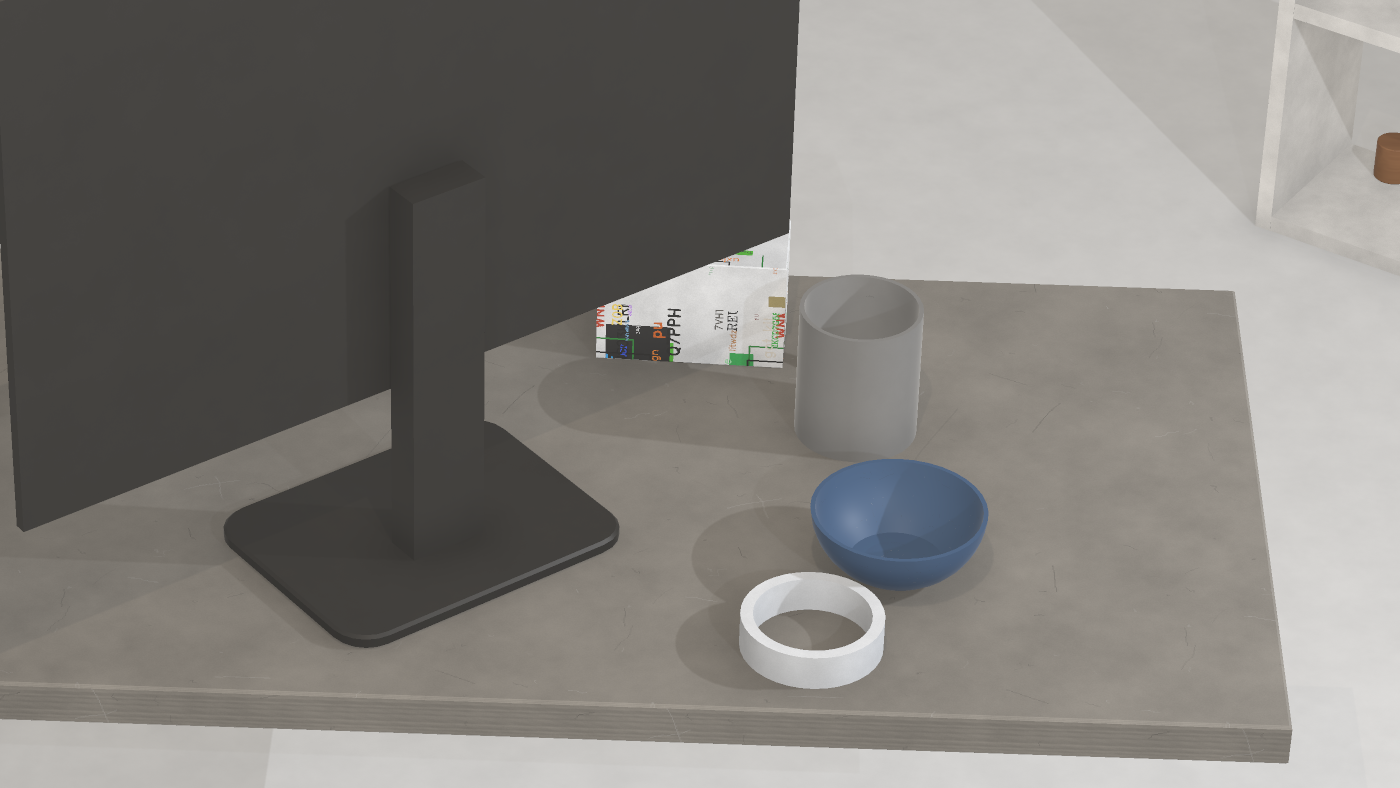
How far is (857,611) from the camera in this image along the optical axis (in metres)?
3.17

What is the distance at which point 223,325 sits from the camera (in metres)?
3.03

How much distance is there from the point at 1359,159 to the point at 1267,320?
0.979 ft

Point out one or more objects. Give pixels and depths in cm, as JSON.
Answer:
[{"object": "monitor", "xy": [359, 253], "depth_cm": 307.5}]

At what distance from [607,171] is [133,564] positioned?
1.305 feet

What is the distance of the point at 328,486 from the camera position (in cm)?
326.3

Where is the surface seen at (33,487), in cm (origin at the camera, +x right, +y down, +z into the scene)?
(-40.2, 5.6, 299.5)

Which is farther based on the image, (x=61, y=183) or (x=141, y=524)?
(x=141, y=524)

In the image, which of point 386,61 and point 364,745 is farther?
point 364,745

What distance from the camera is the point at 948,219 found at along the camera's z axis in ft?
15.91

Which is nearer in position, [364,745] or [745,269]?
[745,269]

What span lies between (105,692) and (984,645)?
0.56 meters

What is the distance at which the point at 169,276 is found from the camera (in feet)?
9.79

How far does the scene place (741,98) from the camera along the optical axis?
10.585ft

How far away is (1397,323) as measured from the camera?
15.476ft

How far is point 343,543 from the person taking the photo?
321.0cm

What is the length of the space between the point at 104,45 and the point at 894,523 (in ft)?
2.20

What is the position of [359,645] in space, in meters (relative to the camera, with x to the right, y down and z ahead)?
(-0.215, 0.159, 3.131)
